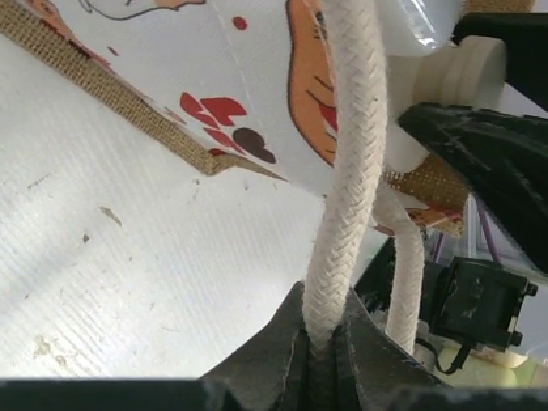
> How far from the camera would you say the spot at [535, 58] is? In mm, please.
The depth is 182 mm.
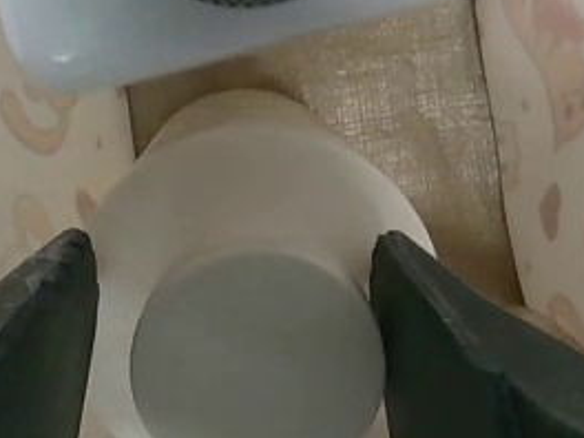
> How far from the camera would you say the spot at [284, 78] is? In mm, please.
The depth is 271 mm.
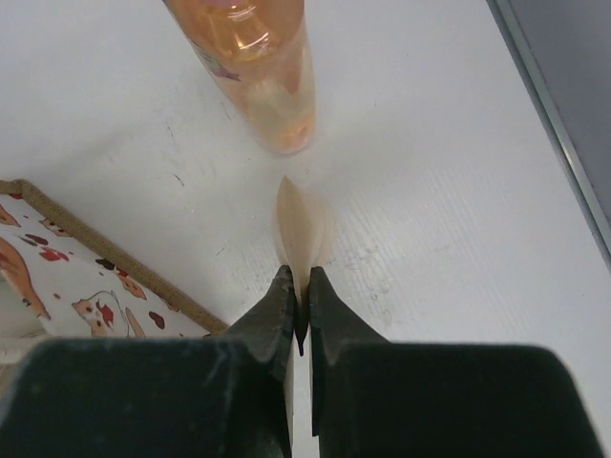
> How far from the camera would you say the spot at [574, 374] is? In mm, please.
The depth is 300 mm.
